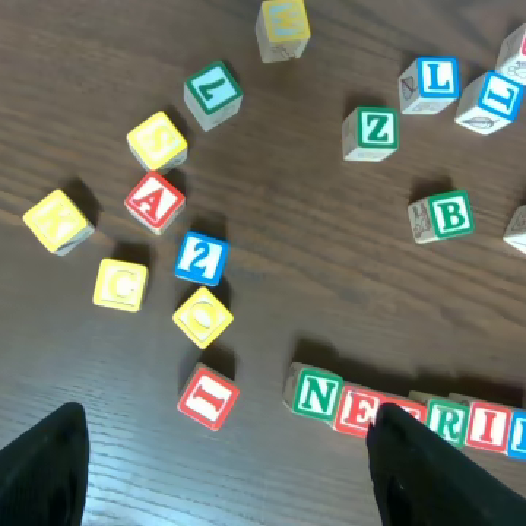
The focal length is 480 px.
To drop the red-framed cube at pixel 155,202 out of the shot soonest, which way should the camera pan, left or right?

Right

Split the photo with one vertical cut so the yellowish cube at pixel 62,227 and the red-framed cube at pixel 155,202 land in different parts: is the yellowish cube at pixel 62,227 in the left or right part?

Left

Which side of the yellowish cube at pixel 62,227 is the midpoint between the yellowish cube at pixel 62,227 and the yellow-faced block at pixel 203,319, right or left?

Right

